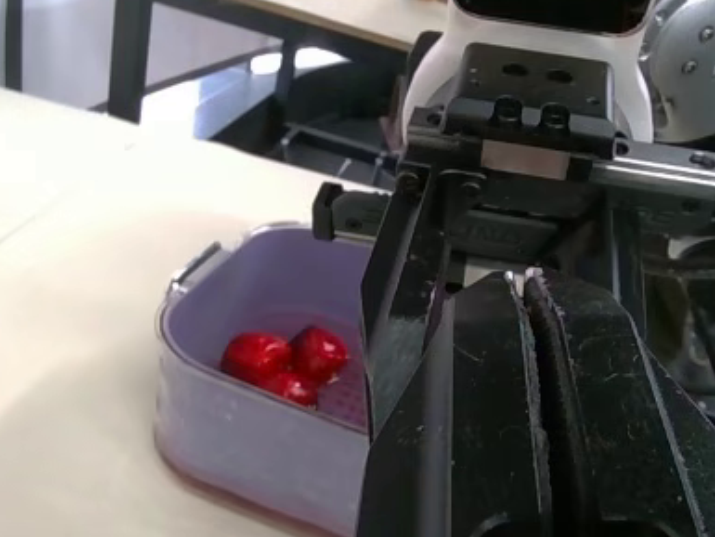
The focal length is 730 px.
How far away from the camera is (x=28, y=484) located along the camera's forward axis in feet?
1.067

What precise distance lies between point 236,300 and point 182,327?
0.211 ft

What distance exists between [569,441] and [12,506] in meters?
0.308

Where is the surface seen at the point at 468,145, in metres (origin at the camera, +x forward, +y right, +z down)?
(0.144, 0.022, -0.025)

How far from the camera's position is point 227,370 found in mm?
373

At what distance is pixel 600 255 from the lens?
13.9 cm

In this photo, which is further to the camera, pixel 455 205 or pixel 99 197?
pixel 99 197

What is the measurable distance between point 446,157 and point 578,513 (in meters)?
0.101

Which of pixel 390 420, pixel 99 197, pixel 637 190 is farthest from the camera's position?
pixel 99 197

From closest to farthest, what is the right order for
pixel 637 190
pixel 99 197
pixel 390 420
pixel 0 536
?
pixel 390 420 → pixel 637 190 → pixel 0 536 → pixel 99 197

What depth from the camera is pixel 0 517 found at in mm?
309

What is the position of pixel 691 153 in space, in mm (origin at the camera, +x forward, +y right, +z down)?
(144, 69, -24)

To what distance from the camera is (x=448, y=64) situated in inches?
6.42

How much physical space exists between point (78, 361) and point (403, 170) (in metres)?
0.292

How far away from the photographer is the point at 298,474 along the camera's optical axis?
303 mm

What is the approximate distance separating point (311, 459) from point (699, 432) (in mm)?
247

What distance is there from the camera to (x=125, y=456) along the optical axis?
0.346 m

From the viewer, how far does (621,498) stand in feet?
0.182

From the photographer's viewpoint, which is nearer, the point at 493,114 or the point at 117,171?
the point at 493,114

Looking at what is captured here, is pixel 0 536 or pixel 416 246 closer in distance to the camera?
pixel 416 246

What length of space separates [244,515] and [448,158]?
22.9cm

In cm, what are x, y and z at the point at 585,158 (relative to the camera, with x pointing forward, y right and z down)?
(13.9, 4.5, -2.2)

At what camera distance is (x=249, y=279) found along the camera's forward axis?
15.74 inches
